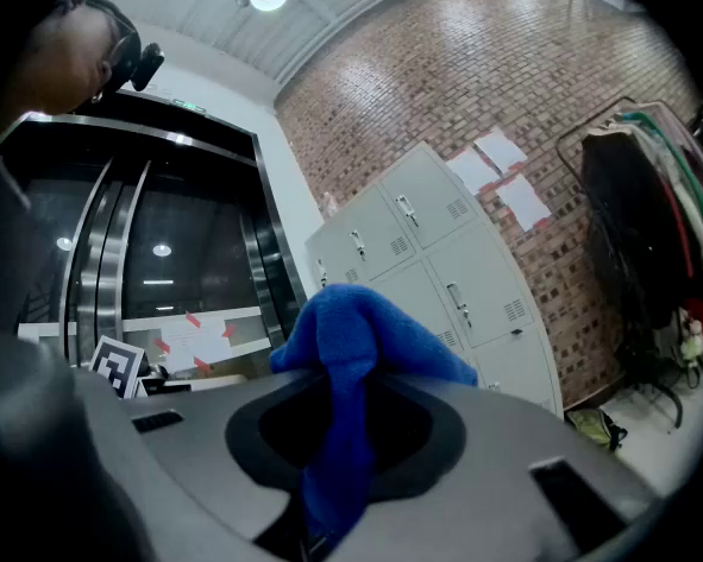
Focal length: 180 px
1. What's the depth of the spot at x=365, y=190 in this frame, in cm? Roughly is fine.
approximately 85 cm
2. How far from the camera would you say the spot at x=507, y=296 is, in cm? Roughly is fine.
approximately 52 cm
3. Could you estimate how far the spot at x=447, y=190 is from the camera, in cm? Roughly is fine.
approximately 63 cm
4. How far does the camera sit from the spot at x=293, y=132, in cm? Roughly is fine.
approximately 190 cm
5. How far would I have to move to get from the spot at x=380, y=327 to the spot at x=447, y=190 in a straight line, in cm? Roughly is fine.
approximately 76 cm
